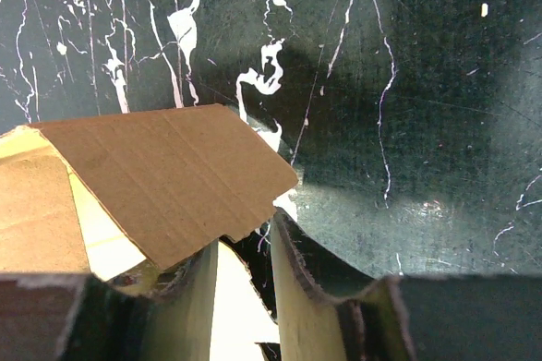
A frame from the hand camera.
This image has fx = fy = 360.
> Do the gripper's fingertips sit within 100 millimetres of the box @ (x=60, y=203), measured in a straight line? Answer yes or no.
yes
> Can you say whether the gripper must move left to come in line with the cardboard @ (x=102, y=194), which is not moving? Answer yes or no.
yes
